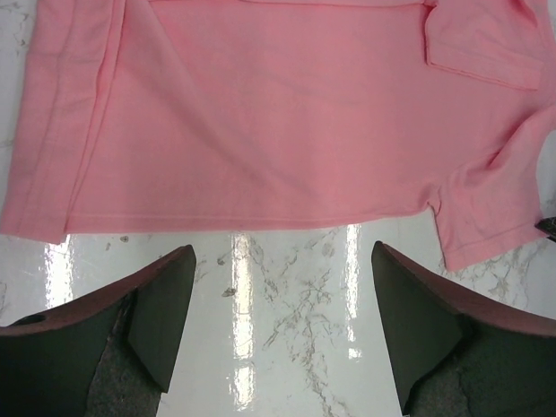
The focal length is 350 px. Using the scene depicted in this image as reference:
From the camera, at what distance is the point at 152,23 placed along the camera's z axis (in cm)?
25.4

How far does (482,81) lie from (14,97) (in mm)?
430

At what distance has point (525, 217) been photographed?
1.336 ft

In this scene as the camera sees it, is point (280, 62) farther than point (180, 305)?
Yes

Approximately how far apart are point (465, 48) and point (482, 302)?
0.381 meters

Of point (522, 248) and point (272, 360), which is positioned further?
point (522, 248)

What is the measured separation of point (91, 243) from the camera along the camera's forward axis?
23.7 cm

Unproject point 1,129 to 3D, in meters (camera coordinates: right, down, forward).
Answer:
(-0.172, -0.049, 0.220)

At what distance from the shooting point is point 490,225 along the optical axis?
38.5 centimetres

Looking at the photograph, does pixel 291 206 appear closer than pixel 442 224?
Yes

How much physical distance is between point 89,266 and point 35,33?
154 mm

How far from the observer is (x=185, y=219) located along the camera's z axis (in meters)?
0.261

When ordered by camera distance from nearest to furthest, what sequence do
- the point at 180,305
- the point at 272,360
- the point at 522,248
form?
the point at 180,305, the point at 272,360, the point at 522,248

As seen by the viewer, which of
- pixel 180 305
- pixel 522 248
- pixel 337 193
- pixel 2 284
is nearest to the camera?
pixel 180 305

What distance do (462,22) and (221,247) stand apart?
349 millimetres

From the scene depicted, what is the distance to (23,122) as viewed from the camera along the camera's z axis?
0.224m

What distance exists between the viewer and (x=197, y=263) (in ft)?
0.867

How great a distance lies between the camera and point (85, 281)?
0.236 metres

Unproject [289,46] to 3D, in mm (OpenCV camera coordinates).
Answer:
(9, -137, 295)

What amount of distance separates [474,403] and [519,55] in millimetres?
475

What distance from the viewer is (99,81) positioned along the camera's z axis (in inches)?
9.46

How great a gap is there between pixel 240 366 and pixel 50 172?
19.5 centimetres

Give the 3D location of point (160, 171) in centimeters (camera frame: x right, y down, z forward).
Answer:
(-8.4, -2.7, 25.5)
